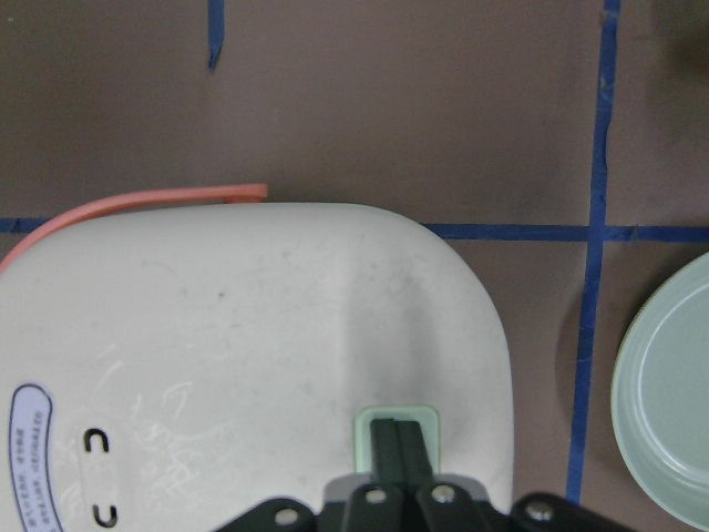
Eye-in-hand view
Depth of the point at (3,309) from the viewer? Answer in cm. 16.4 cm
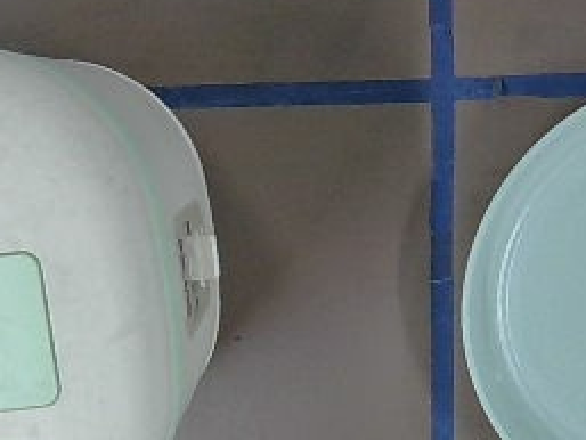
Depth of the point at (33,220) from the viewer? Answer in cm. 29.4 cm
